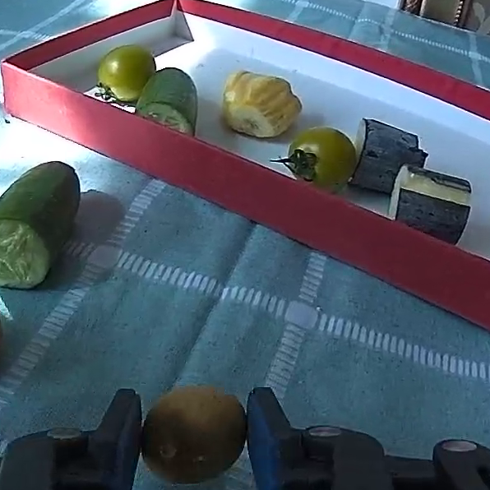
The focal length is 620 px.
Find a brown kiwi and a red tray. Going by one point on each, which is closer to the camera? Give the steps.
Brown kiwi: at (194, 433), depth ≈ 13.1 cm
Red tray: at (279, 210), depth ≈ 27.8 cm
Comparison: 13.1 < 27.8
Closer to the camera: brown kiwi
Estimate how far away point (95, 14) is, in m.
0.495
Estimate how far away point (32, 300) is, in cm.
24.6
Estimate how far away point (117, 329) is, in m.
0.238
